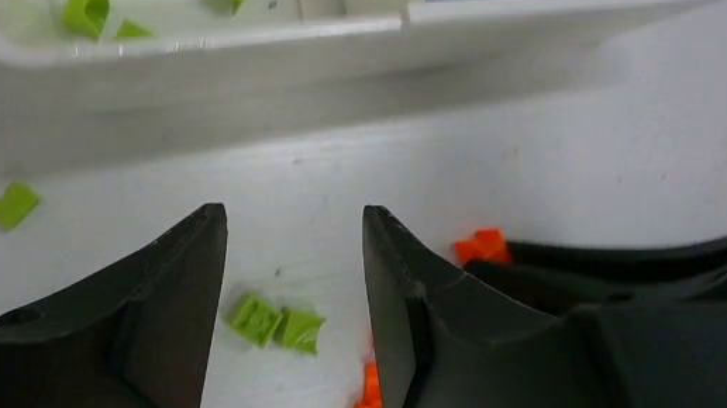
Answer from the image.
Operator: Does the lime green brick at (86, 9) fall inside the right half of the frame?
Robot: No
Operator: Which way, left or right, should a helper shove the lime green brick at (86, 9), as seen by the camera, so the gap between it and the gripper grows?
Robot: Left
